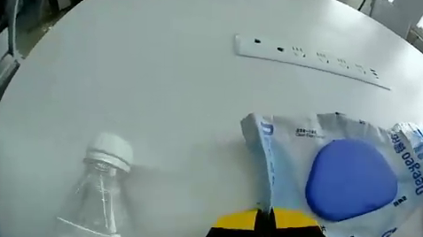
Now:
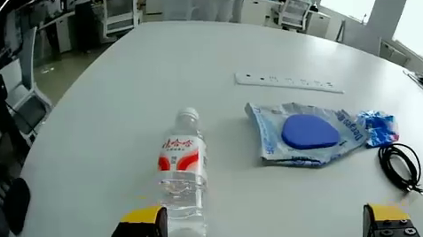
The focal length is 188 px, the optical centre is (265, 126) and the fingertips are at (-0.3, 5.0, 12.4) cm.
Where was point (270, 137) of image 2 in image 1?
[280, 195]
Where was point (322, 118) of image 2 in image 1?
[375, 147]
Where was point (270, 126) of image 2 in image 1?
[287, 169]
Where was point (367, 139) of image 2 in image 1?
out of view
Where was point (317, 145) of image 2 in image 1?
[364, 210]
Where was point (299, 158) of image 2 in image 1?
out of view
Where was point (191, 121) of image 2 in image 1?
[108, 178]
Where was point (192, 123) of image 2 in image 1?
[113, 182]
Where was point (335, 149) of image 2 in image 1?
[389, 217]
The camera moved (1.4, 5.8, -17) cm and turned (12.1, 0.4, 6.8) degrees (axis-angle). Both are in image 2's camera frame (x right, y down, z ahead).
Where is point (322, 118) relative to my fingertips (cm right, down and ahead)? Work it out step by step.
Same point in image 1: (375, 147)
Lens distortion: too large to triangulate
Estimated depth ≈ 34.3 cm
Right of the camera ≈ 10.8 cm
Down from the camera ≈ -1.4 cm
From the fingertips = (right, down, depth) - fingertips = (10.8, -1.4, 34.3) - (-0.3, 5.0, 12.4) = (11.1, -6.4, 21.9) cm
Between the fingers? no
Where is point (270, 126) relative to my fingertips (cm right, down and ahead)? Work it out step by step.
Same point in image 1: (287, 169)
Lens distortion: small
Without the rotation = (287, 169) rotated by (-12.1, -0.4, -6.8) degrees = (295, 210)
Disparity in y = 210 - 126 = 84 px
Pixels from centre = 210 - 126 = 84 px
Depth = (focal length · move down - pixels from centre · move ahead) / disparity = (188 · 5.8 - 84 · (-17)) / 84 = (1090.4 - (-1428)) / 84 = 2518.4 / 84 = 30.0 cm
Right of the camera = (x - centre x) · depth / focal length = (270 - 265) · 30.0 / 188 = 0.8 cm
Down from the camera = (y - centre y) · depth / focal length = (126 - 126) · 30.0 / 188 = 0.0 cm
From the fingertips = (right, down, depth) - fingertips = (0.8, 0.0, 30.0) - (-0.3, 5.0, 12.4) = (1.1, -5.0, 17.6) cm
Between the fingers? no
